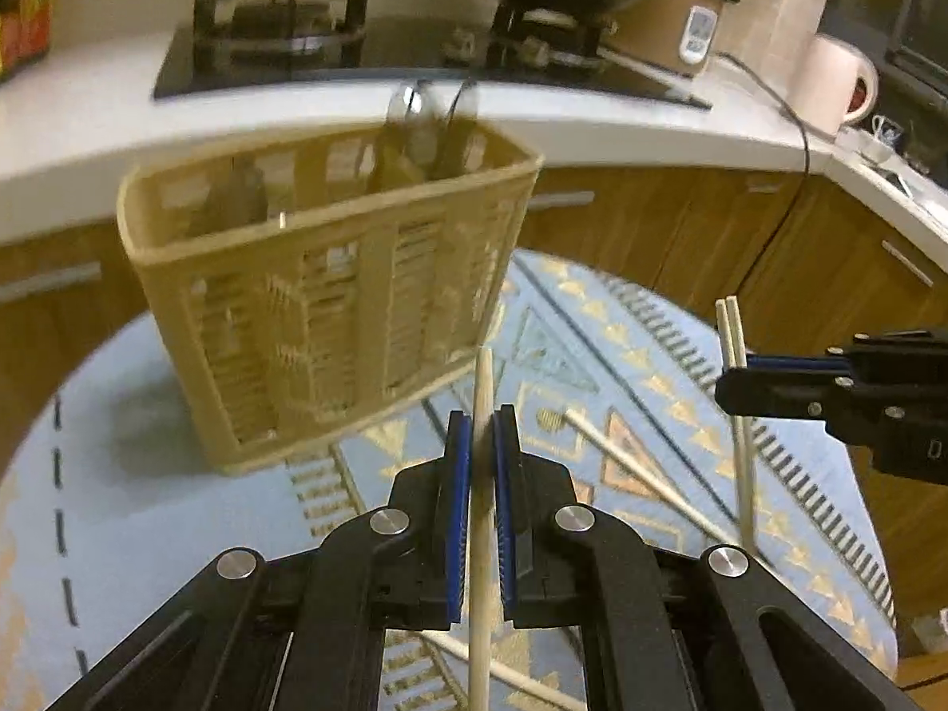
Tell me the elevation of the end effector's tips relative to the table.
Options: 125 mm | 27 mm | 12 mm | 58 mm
125 mm
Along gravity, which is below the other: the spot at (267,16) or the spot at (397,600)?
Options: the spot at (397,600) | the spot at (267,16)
the spot at (267,16)
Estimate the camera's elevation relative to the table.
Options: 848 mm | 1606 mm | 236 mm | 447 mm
236 mm
